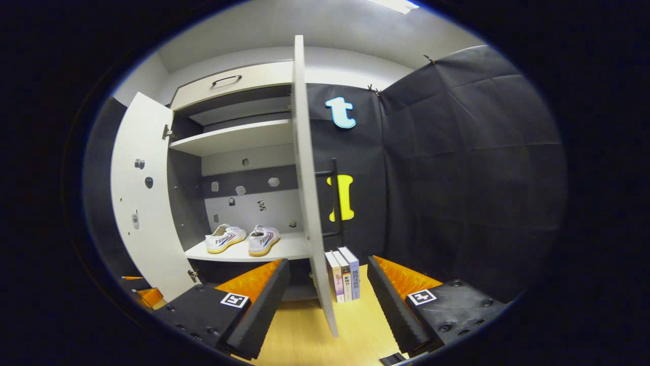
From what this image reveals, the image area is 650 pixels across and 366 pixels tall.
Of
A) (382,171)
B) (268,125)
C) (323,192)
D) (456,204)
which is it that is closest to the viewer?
(268,125)

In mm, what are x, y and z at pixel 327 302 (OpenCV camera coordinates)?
(2, 194, 183)

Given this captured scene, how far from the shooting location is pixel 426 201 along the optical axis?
77.1 centimetres

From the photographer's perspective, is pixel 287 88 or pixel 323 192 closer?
pixel 287 88

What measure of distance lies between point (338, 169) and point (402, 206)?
493mm

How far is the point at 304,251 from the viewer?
0.46 metres

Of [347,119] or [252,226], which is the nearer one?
[252,226]

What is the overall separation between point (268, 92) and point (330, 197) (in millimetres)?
692

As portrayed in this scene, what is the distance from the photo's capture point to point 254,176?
2.201 ft

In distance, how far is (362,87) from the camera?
1.17 m

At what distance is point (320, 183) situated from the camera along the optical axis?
916mm

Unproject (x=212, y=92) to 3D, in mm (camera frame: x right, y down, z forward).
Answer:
(-409, -389, 370)

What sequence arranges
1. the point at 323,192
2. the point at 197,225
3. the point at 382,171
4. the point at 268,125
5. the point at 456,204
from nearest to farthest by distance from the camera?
the point at 268,125 < the point at 197,225 < the point at 456,204 < the point at 323,192 < the point at 382,171

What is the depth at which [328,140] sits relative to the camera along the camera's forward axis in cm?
96.1

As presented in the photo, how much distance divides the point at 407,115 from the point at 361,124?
0.34 m

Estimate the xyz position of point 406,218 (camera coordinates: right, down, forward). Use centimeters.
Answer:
(51.2, 22.5, 92.4)

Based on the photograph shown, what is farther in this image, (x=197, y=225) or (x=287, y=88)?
(x=197, y=225)

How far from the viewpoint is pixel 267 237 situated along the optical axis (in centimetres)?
47.8

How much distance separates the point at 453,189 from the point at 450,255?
1.317 feet

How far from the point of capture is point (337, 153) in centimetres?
96.9

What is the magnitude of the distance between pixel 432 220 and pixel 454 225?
142 mm

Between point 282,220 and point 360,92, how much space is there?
1250 mm

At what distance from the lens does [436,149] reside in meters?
0.69
